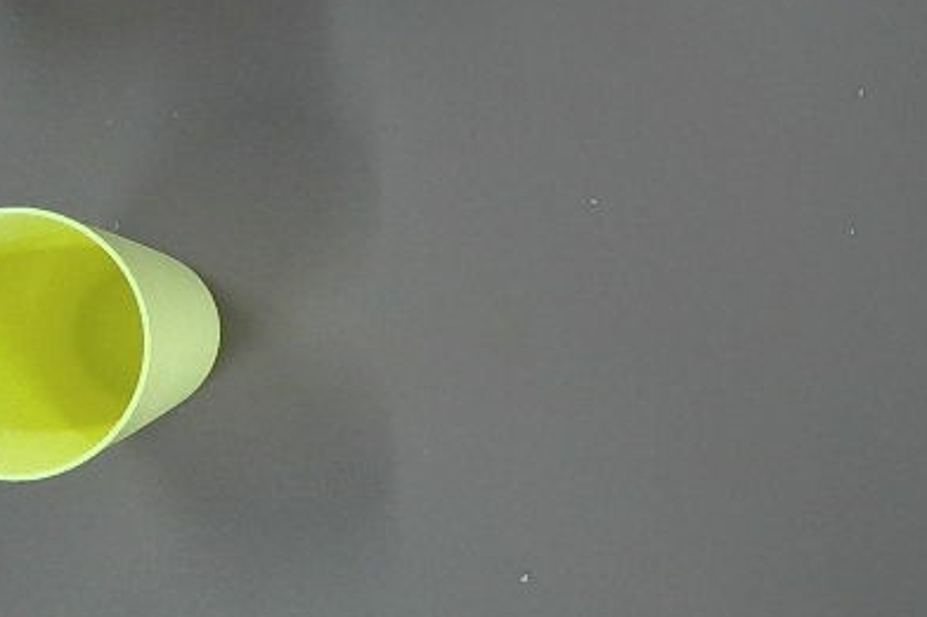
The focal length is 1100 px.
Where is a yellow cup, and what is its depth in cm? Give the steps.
Pixel: (34, 343)
Opposite edges: (0, 480), (88, 227)
Span in the image = √((88 - 0)² + (480 - 227)²) = 268 px
Real span ≈ 8.6 cm
Depth = focal length · real span / span in the image = 1100 · 8.6 / 268 = 35.3 cm
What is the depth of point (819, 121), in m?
0.386
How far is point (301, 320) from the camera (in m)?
0.389
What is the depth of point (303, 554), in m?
0.388
